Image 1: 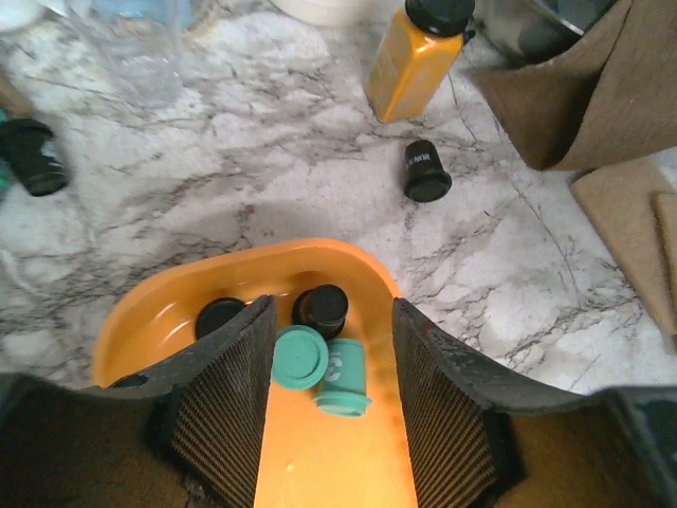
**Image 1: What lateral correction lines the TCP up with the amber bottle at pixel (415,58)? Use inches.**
right 2.3 in

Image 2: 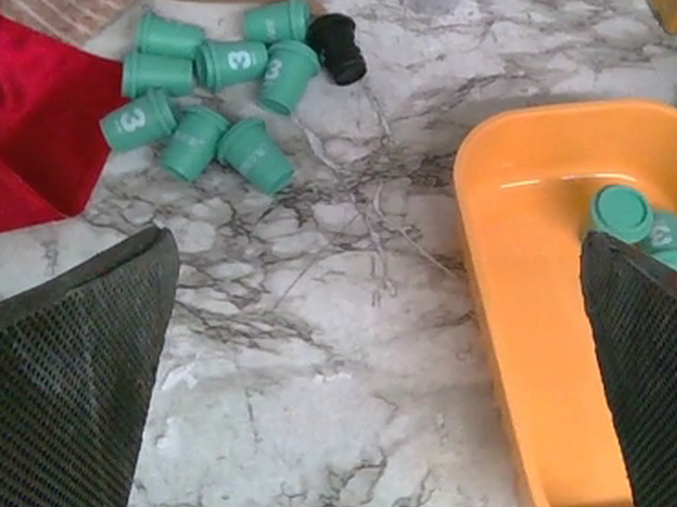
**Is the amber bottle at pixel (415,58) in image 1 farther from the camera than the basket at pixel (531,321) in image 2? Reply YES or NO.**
NO

